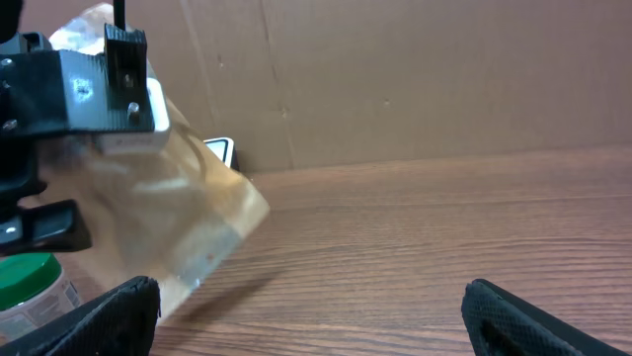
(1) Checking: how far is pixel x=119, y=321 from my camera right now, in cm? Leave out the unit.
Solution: 7.6
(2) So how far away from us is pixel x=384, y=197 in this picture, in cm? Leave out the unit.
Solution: 51.0
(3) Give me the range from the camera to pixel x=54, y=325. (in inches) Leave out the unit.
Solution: 2.5
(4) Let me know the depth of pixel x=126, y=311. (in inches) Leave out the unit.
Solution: 3.1
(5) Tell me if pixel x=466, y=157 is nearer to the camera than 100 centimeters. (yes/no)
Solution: Yes.
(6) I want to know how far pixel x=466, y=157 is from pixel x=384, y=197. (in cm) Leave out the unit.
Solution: 20.1
